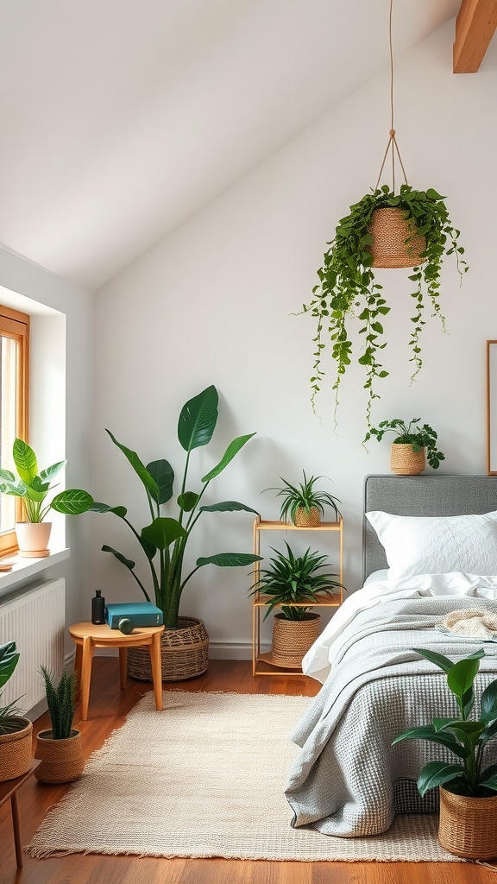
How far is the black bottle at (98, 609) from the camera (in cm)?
422.3
